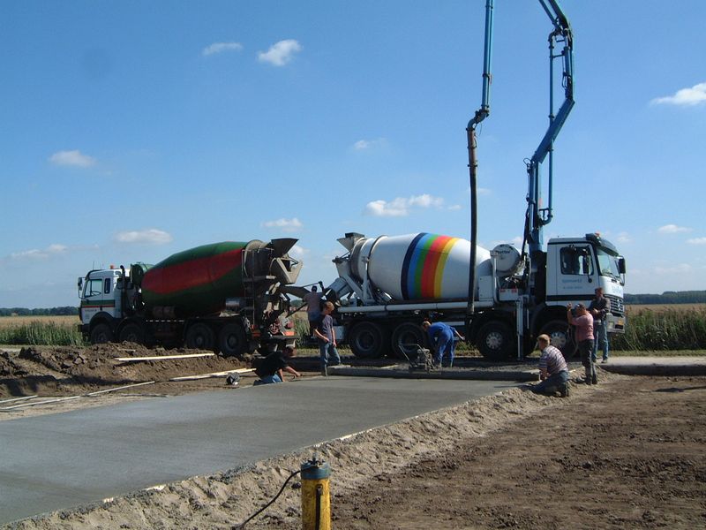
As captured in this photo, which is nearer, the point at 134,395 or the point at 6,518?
the point at 6,518

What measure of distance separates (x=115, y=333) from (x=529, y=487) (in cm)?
2099

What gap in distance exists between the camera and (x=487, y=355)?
65.6 ft

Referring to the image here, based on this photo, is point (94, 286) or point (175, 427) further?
point (94, 286)

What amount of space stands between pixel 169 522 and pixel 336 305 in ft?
54.1

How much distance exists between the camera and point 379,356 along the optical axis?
21.7 metres

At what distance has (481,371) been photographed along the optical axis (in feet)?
49.6

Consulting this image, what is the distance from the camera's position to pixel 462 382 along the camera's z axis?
564 inches

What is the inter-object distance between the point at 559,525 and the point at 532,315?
45.6 ft

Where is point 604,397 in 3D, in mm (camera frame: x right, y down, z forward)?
(4485, 2357, 13312)

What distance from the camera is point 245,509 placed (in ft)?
21.0

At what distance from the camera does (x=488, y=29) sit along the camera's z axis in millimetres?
20078

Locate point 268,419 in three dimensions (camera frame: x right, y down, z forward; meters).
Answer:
(-1.11, 2.02, 9.77)

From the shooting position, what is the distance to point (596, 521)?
590 cm

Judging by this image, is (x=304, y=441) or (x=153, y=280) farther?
(x=153, y=280)

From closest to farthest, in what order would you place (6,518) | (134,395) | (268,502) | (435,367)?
(6,518) → (268,502) → (134,395) → (435,367)

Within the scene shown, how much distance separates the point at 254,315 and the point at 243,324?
1.54 feet

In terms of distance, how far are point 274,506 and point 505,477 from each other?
2.39 metres

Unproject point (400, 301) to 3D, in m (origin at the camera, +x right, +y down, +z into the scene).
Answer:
(1.37, 1.07, 21.67)

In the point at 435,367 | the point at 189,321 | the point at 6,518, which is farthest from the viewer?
the point at 189,321

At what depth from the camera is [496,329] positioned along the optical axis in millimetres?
19938

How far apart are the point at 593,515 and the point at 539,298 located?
13934 mm

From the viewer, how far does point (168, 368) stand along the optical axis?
61.8 ft
